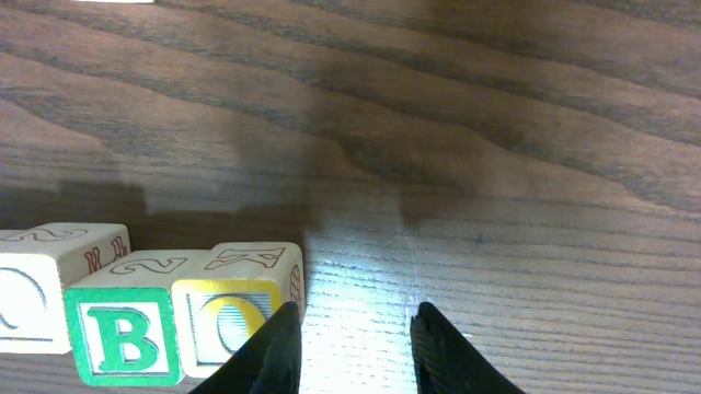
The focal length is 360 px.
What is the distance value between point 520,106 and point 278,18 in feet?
0.261

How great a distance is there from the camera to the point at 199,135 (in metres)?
0.116

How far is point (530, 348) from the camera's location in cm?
12.8

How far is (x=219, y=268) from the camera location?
10.0cm

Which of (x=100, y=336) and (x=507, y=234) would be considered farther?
(x=507, y=234)

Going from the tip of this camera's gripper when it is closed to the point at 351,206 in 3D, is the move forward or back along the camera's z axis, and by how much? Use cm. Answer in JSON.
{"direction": "forward", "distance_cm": 2.4}

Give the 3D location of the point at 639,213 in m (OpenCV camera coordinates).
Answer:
(0.095, 0.006, 0.117)

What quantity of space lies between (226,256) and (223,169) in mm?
29

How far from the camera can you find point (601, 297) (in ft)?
0.402

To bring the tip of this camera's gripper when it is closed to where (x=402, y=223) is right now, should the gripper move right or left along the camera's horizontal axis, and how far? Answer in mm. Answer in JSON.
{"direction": "right", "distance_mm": 17}

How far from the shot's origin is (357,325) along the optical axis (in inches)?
5.03

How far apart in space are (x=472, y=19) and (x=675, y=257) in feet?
0.344

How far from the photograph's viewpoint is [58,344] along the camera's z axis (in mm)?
98

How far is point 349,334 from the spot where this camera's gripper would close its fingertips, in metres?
0.037

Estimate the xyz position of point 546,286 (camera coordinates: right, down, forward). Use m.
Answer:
(0.067, 0.031, 0.123)

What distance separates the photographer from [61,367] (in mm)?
135

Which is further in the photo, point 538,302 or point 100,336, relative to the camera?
point 538,302

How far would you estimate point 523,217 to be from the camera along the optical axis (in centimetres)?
11.8

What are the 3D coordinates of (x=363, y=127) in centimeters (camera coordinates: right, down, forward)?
(0.3, -2.2, 11.4)

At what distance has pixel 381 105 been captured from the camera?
112mm

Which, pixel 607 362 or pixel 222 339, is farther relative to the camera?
pixel 607 362

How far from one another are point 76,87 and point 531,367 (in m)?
0.184

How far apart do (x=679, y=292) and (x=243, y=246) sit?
0.150 meters

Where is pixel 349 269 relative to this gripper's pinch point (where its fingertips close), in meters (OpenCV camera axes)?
(0.000, -0.009, 0.028)

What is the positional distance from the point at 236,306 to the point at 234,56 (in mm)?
75
